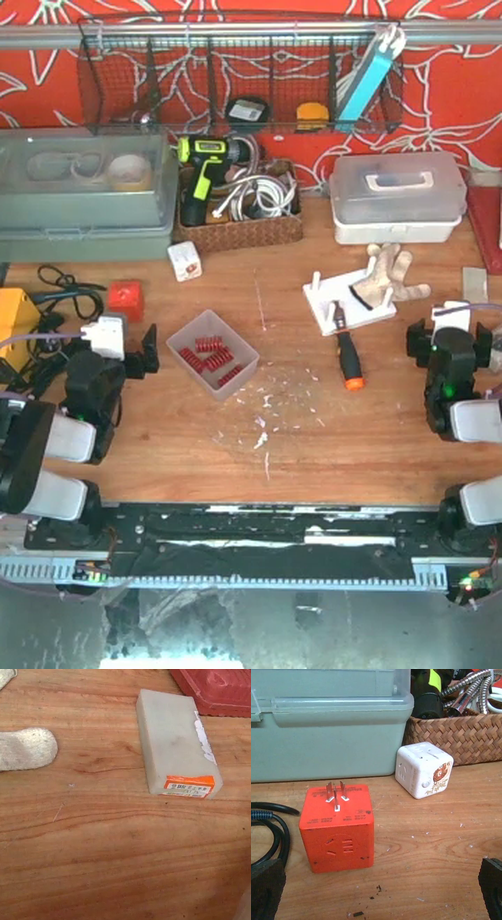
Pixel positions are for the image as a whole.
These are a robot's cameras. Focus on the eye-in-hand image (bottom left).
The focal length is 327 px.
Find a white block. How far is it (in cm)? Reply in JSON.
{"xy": [178, 742], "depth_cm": 23.7}
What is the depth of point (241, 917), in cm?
15.8
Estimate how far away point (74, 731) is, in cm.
24.4
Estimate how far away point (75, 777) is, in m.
0.22
